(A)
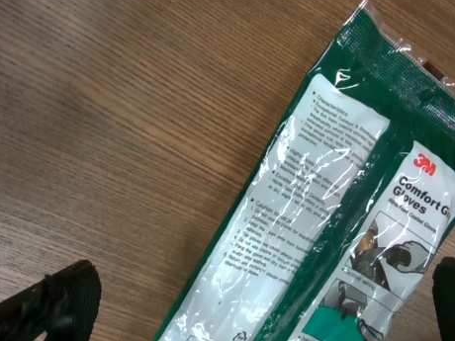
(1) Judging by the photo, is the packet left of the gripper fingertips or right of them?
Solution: Right
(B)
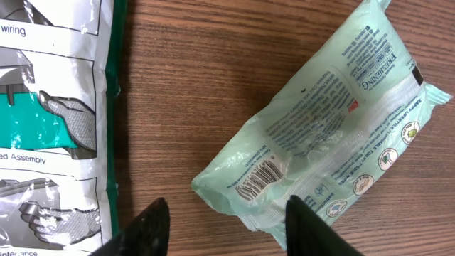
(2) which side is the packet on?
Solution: Left
